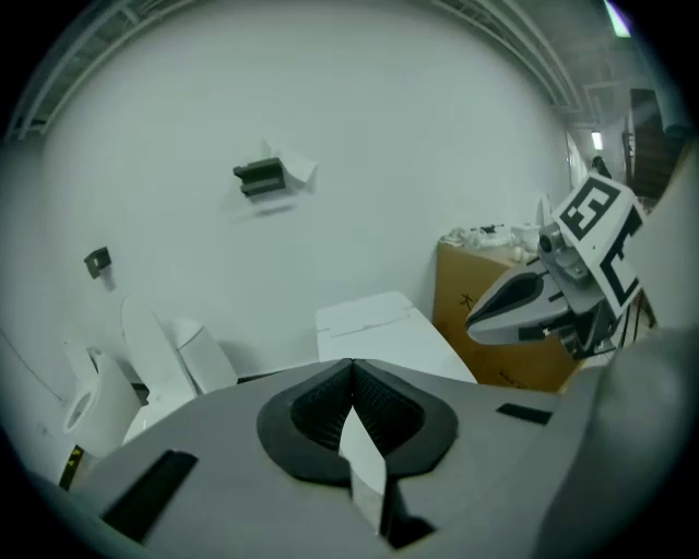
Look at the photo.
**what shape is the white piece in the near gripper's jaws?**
It's a thin, narrow strip that comes to a point at the top end.

**Farther one, the spot at <285, 298> or the lid seen at <377, 326>?**
spot at <285, 298>

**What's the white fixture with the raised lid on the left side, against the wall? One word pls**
Toilet

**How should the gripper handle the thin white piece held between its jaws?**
Keep the grip light and move slowly so the thin piece doesn't bend or tear.

**i need the depth for the spot at <335, 330>
Measure in cm.**
59.0

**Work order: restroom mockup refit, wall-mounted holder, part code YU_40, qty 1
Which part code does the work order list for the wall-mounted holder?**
The work order lists part code YU_40.

**What's the z-distance of the spot at <406, 257> from the camera? Measure in cm.**
84.7

